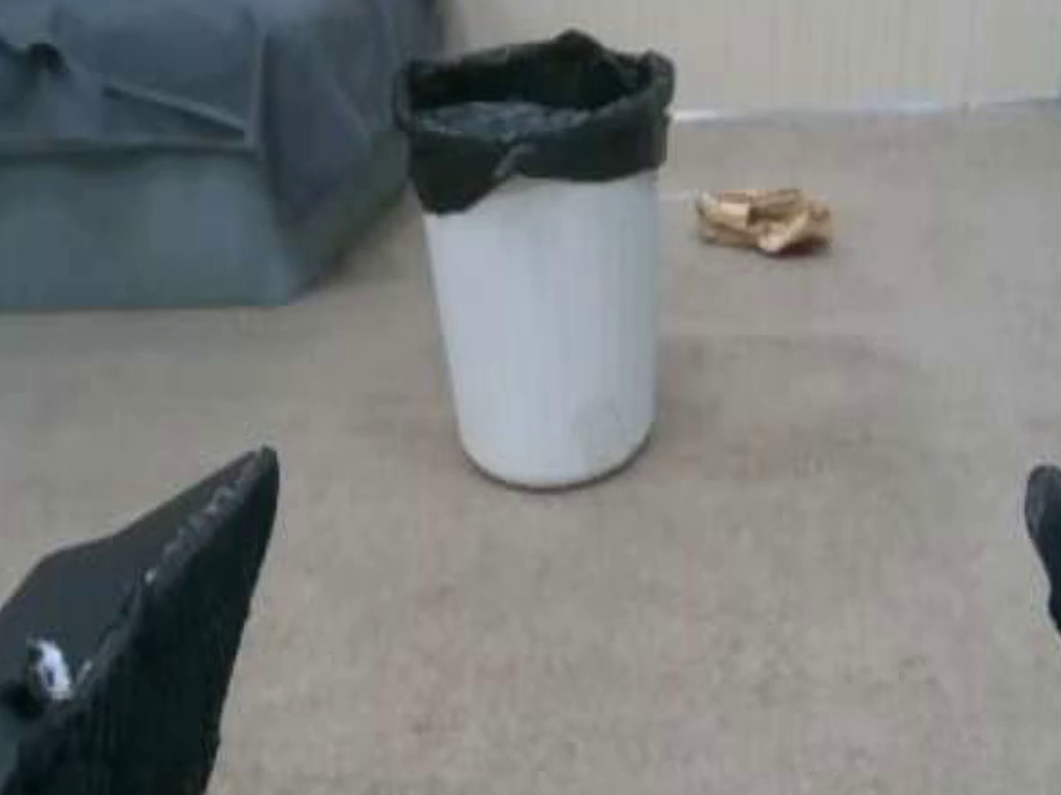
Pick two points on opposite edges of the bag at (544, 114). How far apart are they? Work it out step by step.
Real span ≈ 22.1 cm
Edges: (410, 142), (674, 88)
Span in pixels = √((674 − 410)² + (142 − 88)²) = 269 px
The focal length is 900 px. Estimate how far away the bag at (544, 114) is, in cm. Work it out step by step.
Distance = focal length × real span / span in pixels = 900 × 22.1 / 269 = 73.9 cm
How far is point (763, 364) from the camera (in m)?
0.98
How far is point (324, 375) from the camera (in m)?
1.06
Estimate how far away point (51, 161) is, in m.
1.19
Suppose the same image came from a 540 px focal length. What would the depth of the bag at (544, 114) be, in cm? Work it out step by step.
Distance = focal length × real span / span in pixels = 540 × 22.1 / 269 = 44.4 cm
